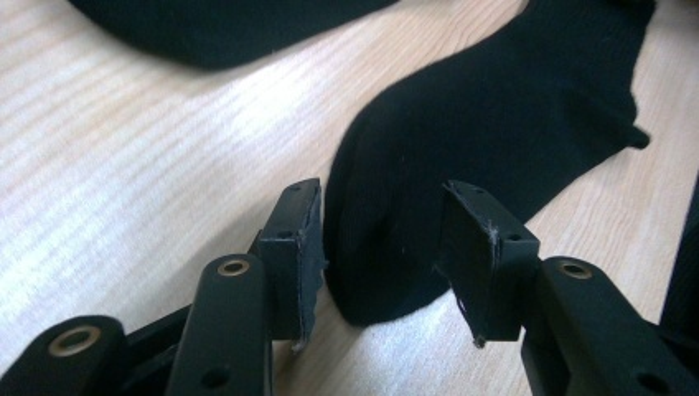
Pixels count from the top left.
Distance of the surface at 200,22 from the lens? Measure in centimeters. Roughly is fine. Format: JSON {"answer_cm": 13}
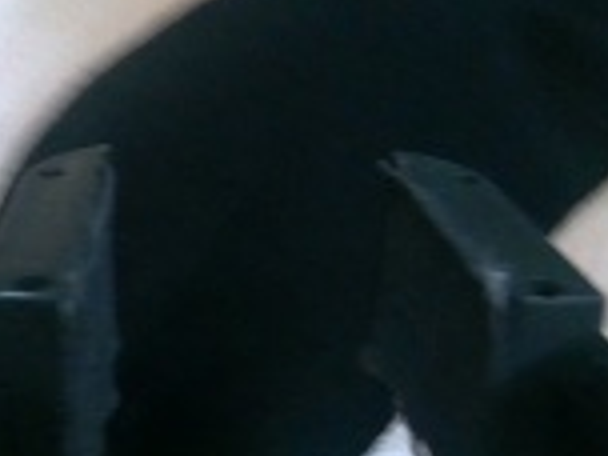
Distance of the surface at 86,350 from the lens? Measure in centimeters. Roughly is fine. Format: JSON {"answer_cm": 8}
